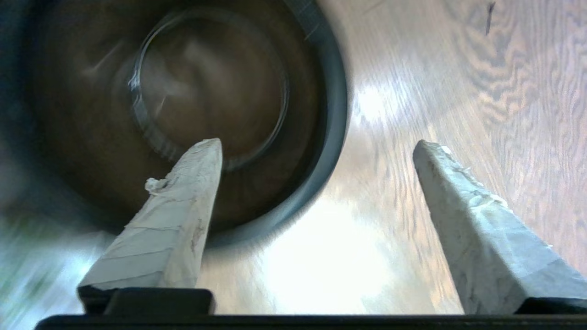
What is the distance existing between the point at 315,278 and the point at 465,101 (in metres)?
0.436

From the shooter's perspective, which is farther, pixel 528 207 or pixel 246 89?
pixel 528 207

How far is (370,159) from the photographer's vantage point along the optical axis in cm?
55.7

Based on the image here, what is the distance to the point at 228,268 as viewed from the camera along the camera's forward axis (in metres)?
0.538

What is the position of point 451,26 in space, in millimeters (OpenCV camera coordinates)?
(272, -242, 504)

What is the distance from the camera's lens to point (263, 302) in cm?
56.7

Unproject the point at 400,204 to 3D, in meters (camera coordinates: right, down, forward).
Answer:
(0.212, 0.074, 0.584)

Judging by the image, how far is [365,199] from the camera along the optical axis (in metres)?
0.571

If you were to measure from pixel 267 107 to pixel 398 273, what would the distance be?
1.410 feet

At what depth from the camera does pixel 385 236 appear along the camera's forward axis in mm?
591

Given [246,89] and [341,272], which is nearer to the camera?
[246,89]

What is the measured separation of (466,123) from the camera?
54.8 cm

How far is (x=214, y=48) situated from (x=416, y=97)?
0.355 m

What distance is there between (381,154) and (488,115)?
210mm

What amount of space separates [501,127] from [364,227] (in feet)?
1.051

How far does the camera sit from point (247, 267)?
54.5 cm

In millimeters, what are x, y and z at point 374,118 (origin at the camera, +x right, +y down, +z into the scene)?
(147, -87, 534)

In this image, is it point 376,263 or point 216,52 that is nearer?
point 216,52

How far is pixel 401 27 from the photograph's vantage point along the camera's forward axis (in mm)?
499

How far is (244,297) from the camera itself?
55.7cm

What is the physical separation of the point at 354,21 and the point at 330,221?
13.94 inches
